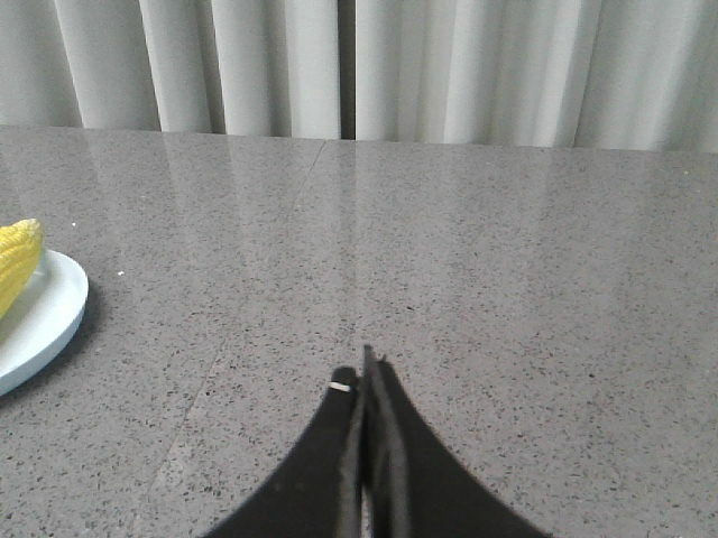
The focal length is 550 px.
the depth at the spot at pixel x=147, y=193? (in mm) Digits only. 577
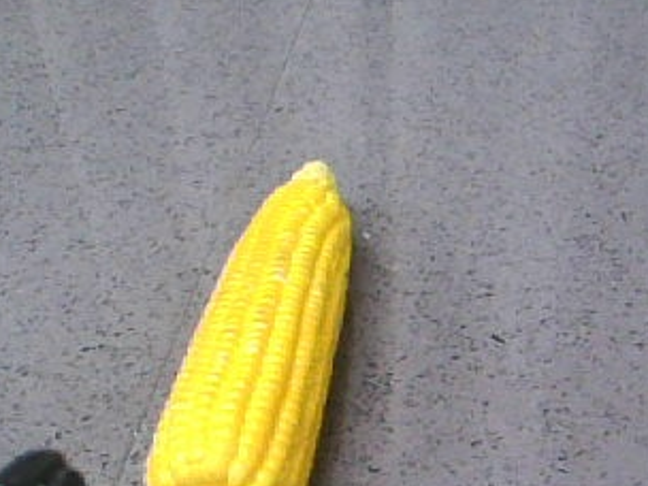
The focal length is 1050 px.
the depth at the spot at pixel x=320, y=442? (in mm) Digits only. 369
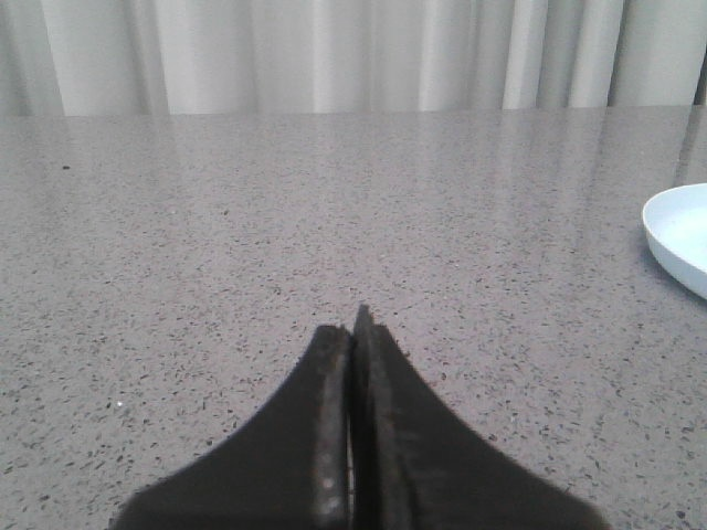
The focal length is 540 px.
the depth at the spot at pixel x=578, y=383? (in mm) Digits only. 223
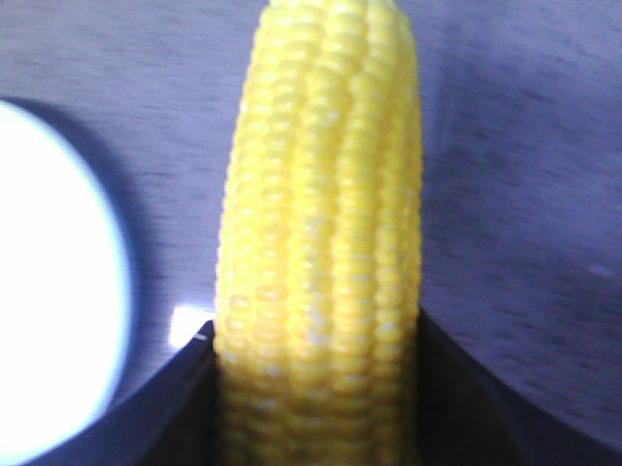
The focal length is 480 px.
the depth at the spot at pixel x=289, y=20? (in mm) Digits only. 100
